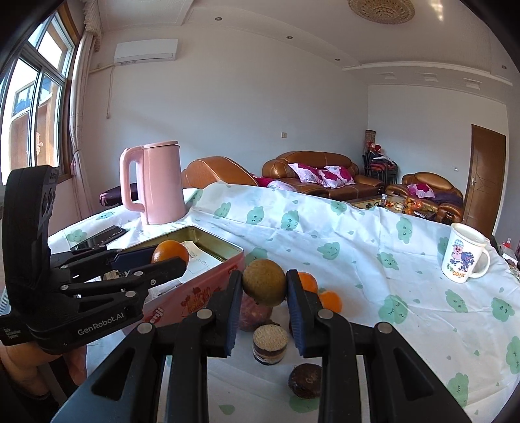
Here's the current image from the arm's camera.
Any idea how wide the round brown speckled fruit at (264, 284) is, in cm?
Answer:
2.4 cm
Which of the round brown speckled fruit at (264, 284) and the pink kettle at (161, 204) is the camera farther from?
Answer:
The pink kettle
